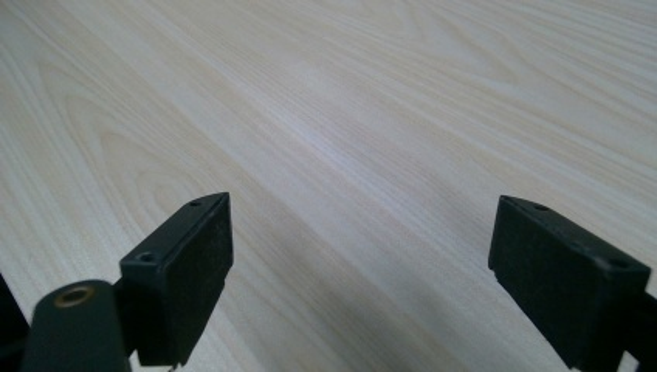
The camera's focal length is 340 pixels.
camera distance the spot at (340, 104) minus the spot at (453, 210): 3 cm.
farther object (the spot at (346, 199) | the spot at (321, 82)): The spot at (321, 82).
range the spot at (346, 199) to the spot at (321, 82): 7 cm.
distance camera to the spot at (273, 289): 13 cm.
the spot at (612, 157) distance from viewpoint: 15 cm.
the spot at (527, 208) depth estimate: 8 cm.
